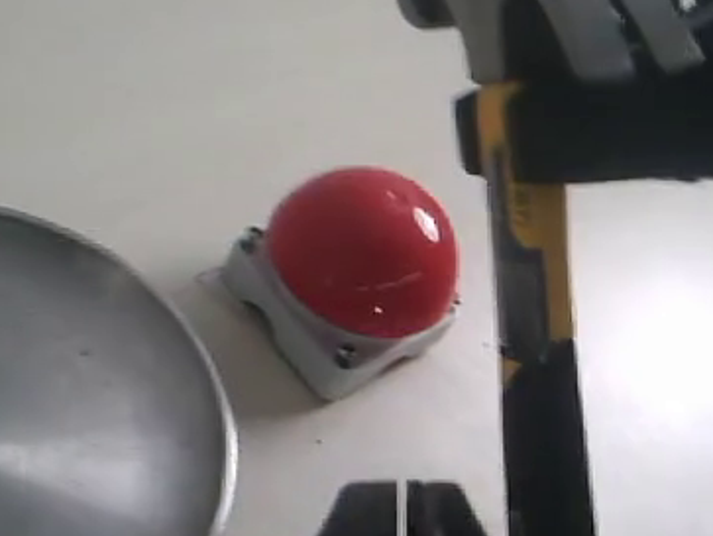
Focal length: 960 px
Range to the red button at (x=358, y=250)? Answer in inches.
16.0 in
